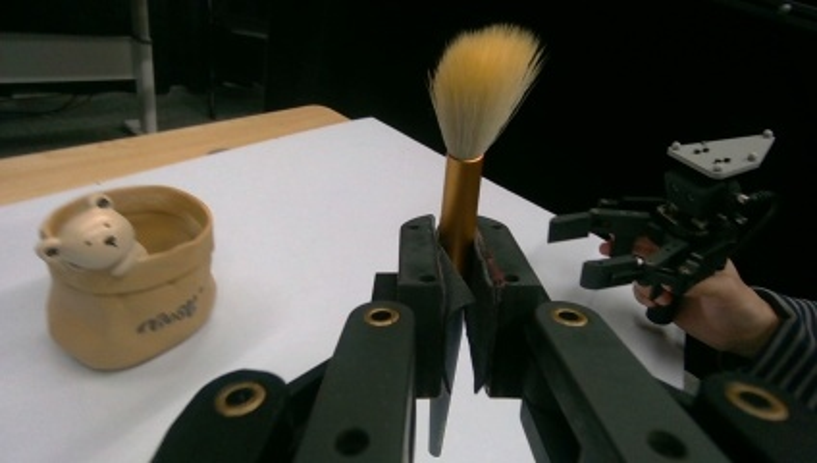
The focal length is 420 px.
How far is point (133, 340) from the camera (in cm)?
22.2
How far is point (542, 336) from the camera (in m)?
0.070
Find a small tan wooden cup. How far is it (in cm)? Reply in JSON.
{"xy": [131, 298], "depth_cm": 21.0}
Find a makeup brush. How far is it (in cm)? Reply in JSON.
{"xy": [488, 66], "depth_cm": 8.2}
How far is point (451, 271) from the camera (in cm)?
9.3
